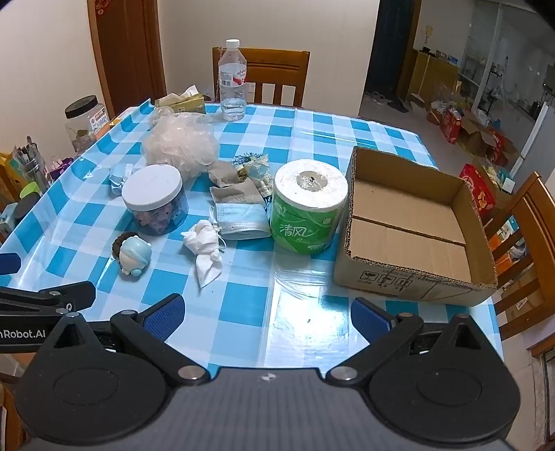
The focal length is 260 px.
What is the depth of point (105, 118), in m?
0.533
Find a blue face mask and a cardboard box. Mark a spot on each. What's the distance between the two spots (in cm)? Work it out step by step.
Blue face mask: at (238, 221), depth ≈ 37.5 cm
Cardboard box: at (413, 238), depth ≈ 39.1 cm
Difference across the image ≈ 29.1 cm
Depth difference = 39.1 - 37.5 = 1.6 cm
Distance = sqrt(difference across the image^2 + depth difference^2) = sqrt(29.1^2 + 1.6^2) = 29.1 cm
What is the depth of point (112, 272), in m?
0.344
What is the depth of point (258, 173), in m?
0.439
